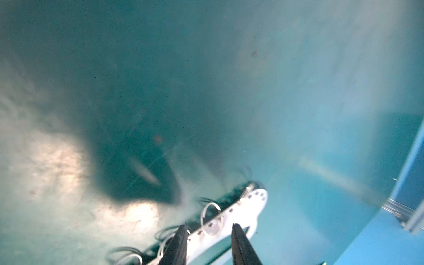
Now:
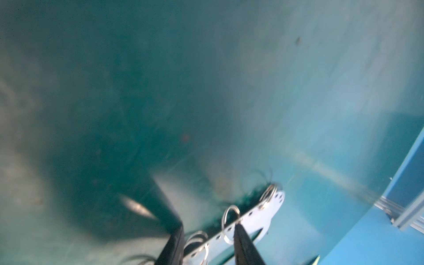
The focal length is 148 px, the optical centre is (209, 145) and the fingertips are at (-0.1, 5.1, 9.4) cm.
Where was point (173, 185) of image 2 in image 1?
[151, 181]
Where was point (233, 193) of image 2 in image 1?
[211, 190]
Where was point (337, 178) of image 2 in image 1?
[332, 177]
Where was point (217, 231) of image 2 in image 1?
[198, 227]
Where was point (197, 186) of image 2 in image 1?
[174, 183]
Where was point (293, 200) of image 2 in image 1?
[282, 199]
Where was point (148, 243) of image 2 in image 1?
[132, 236]
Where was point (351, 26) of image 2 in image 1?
[307, 38]
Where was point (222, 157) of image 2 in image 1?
[196, 156]
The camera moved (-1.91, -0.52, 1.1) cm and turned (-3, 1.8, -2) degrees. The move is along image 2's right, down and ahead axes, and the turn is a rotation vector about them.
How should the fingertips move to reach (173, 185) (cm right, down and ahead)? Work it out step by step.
In image 1: (151, 181)
Lens distortion: small
Without the rotation = (151, 181) rotated by (3, -1.8, 2) degrees = (145, 171)
Shift in x = 145 − 173 = -28 px
Pixels from centre = 145 − 209 = -64 px
Depth = (focal length × move right − pixels from centre × move ahead) ÷ shift = (148 × (-1.91) − (-64) × 1.1) ÷ (-28) = (-282.68 − (-70.4)) ÷ (-28) = -212.28 ÷ (-28) = 7.6 cm
Right of the camera ≈ -1.8 cm
Down from the camera ≈ 1.9 cm
From the fingertips = (right, down, depth) − fingertips = (-1.8, 1.9, 7.6) − (-0.1, 5.1, 9.4) = (-1.7, -3.2, -1.8) cm
Would closing now pinch that exact spot? no
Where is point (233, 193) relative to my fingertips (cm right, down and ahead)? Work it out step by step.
In image 1: (211, 190)
Lens distortion: small
Without the rotation = (211, 190) rotated by (3, -1.8, 2) degrees = (205, 182)
Shift in x = 205 − 233 = -28 px
Pixels from centre = 205 − 209 = -4 px
Depth = (focal length × move right − pixels from centre × move ahead) ÷ shift = (148 × (-1.91) − (-4) × 1.1) ÷ (-28) = (-282.68 − (-4.4)) ÷ (-28) = -278.28 ÷ (-28) = 9.9 cm
Right of the camera ≈ 1.6 cm
Down from the camera ≈ 3.0 cm
From the fingertips = (right, down, depth) − fingertips = (1.6, 3.0, 9.9) − (-0.1, 5.1, 9.4) = (1.7, -2.1, 0.5) cm
Would closing now pinch that exact spot? maybe
